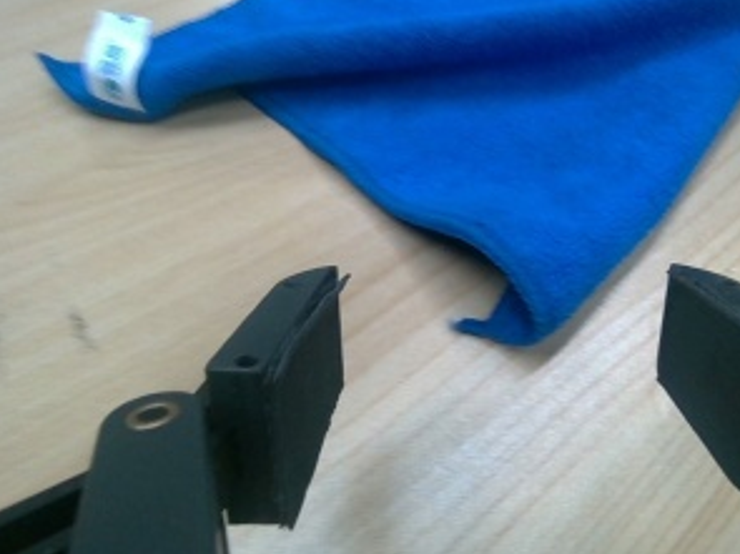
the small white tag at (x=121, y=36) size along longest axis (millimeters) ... 31
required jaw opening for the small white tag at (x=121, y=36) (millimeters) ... 21
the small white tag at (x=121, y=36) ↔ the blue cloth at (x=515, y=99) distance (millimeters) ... 146
